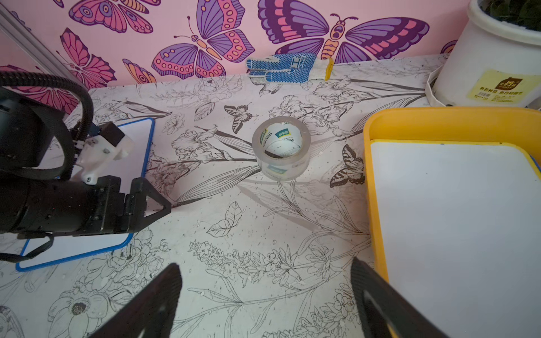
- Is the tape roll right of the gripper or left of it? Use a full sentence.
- To grasp the tape roll, the jaws have to slide right.
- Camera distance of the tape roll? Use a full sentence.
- The distance from the camera to the tape roll comes out to 15.2 in.
